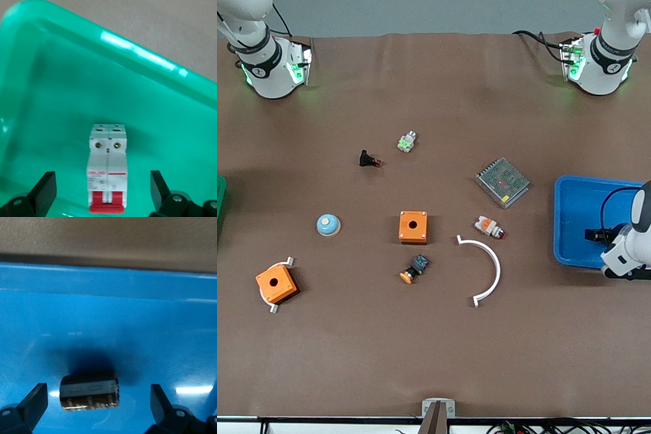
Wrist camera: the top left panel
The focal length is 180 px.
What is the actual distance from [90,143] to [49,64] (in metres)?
0.09

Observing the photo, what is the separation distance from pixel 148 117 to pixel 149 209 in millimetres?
135

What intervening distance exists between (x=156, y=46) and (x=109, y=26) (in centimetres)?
5.2

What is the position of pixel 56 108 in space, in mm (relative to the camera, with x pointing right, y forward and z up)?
(-58, 209, 0)

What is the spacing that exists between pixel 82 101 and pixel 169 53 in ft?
0.35

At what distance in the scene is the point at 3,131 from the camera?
211 mm

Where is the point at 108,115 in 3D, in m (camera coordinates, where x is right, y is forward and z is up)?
(0.000, 0.210, -0.008)

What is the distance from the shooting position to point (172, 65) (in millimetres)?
165

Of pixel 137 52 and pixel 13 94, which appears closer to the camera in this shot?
pixel 137 52

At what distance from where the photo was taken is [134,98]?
20.3cm

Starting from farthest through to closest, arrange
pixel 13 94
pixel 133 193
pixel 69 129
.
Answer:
pixel 133 193, pixel 69 129, pixel 13 94

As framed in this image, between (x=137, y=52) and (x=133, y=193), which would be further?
(x=133, y=193)

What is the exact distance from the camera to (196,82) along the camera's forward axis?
17.0cm

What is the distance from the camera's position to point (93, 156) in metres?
0.17

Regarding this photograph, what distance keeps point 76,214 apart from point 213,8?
0.972ft

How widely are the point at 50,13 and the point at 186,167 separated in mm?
227

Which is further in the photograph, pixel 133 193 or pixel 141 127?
pixel 133 193

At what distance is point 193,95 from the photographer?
0.638ft

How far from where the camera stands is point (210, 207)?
3.74 inches

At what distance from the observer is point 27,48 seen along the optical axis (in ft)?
0.59

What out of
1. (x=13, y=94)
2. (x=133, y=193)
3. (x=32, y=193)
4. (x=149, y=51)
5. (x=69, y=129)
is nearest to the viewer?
(x=32, y=193)

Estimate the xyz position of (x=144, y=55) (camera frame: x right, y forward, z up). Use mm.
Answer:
(33, 164, 48)

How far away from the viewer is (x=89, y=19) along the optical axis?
182 millimetres
